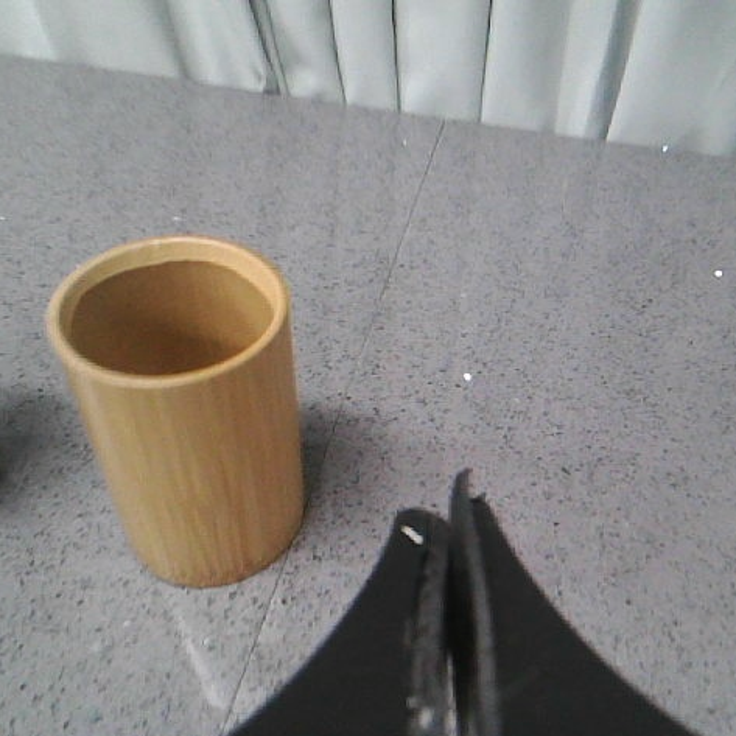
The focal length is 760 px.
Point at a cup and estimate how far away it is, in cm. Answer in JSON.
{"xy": [171, 325], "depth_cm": 31.4}
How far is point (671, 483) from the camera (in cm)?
39.5
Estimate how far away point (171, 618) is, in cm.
32.6
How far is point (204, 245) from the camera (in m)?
0.299
